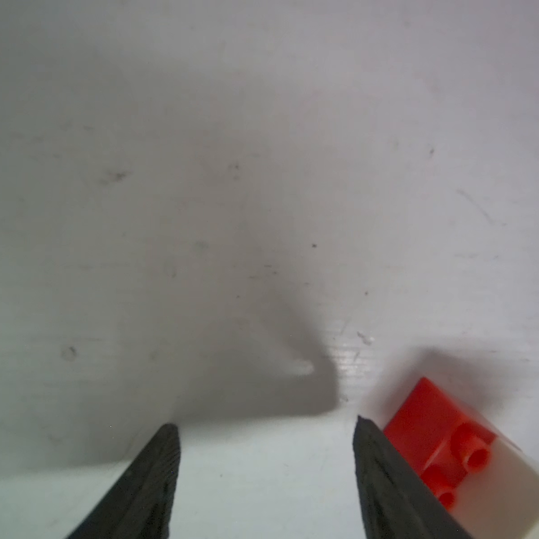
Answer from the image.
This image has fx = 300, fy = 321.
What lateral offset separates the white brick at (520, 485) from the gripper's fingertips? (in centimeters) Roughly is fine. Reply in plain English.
Centering the tool tip on the white brick at (520, 485) calls for a sideways translation of 7 cm to the right.
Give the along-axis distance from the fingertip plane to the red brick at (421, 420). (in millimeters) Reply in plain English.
The along-axis distance from the fingertips to the red brick at (421, 420) works out to 6 mm.
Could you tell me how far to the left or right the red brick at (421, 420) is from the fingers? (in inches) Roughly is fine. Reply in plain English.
The left/right gap between the gripper fingers and the red brick at (421, 420) measures 2 in to the right.
